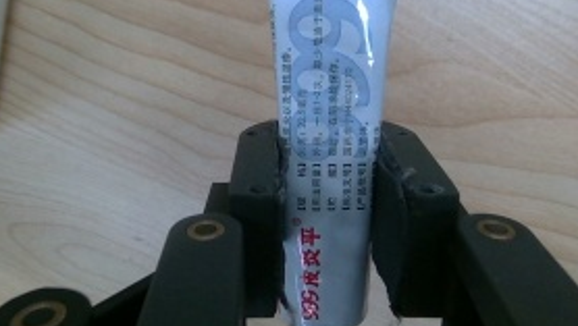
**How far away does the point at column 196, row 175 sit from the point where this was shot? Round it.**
The camera is separated from the point at column 196, row 175 by 17 cm.

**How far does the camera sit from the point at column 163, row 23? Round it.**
The distance from the camera to the point at column 163, row 23 comes out to 16 cm.

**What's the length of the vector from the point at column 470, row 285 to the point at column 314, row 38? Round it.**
The distance separating the point at column 470, row 285 and the point at column 314, row 38 is roughly 5 cm.

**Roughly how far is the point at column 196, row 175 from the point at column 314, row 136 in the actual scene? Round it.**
The distance from the point at column 196, row 175 to the point at column 314, row 136 is 9 cm.

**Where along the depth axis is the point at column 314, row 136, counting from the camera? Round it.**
The range from the camera to the point at column 314, row 136 is 9 cm.

